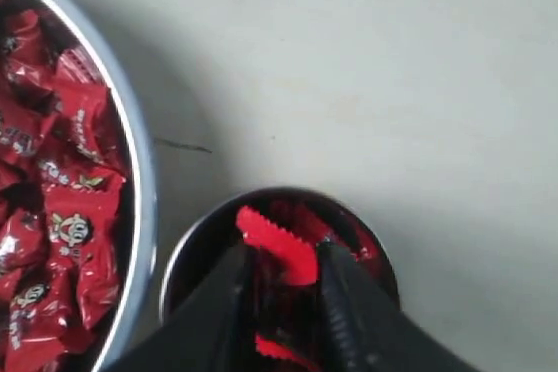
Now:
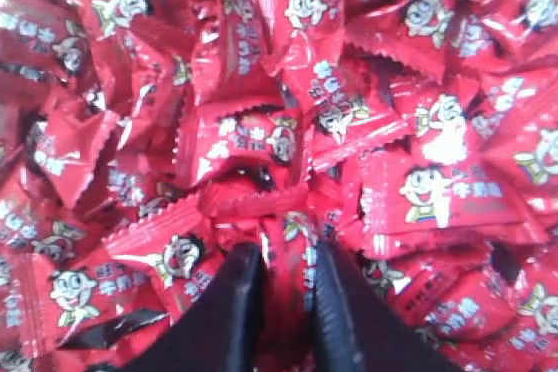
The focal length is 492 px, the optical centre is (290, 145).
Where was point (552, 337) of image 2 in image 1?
[78, 245]
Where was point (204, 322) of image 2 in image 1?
on the gripper
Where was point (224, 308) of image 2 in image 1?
on the gripper
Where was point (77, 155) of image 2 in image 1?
out of view
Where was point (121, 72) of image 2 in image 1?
out of view
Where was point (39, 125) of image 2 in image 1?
out of view
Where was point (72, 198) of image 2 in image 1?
out of view
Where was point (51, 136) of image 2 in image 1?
out of view
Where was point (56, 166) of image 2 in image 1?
out of view
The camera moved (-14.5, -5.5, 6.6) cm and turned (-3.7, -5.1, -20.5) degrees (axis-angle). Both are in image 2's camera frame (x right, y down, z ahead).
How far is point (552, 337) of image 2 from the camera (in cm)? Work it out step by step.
Same point in image 1: (78, 245)
Lens distortion: small
Corrected for the turn = (78, 245) rotated by (3.7, 5.1, 20.5) degrees = (113, 141)
Parallax in x = 113 − 552 = -439 px
Pixels from centre = 113 − 290 = -177 px
Depth = (focal length × move right − pixels from centre × move ahead) ÷ parallax = (492 × (-14.5) − (-177) × 6.6) ÷ (-439) = (-7134 − (-1168.2)) ÷ (-439) = -5965.8 ÷ (-439) = 13.6 cm
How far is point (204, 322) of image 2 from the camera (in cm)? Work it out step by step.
Same point in image 1: it moves with the camera, so can't triangulate
Estimated depth ≈ 8.0 cm
